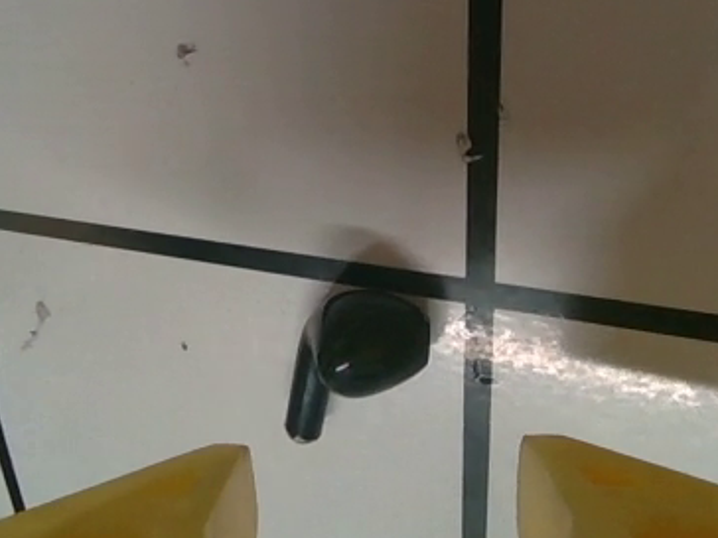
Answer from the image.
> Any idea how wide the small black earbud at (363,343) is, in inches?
0.5 in
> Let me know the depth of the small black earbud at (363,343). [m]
0.107 m
